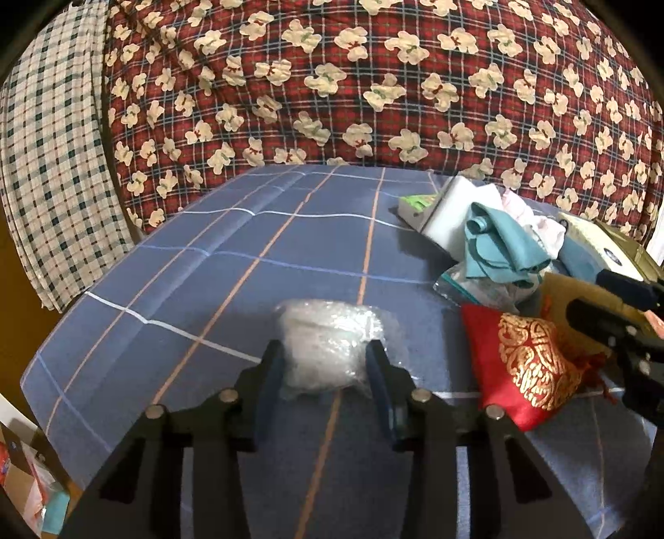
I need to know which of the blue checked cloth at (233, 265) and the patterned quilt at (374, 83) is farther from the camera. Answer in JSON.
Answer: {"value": "patterned quilt"}
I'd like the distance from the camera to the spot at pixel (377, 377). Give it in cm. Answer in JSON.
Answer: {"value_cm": 9.2}
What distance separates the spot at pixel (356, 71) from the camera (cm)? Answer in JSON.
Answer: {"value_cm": 33.2}
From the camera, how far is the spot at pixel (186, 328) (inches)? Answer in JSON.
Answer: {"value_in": 5.9}
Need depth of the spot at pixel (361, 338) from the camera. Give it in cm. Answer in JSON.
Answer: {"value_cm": 12.4}
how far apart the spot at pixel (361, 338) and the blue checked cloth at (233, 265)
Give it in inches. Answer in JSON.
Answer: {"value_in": 5.2}
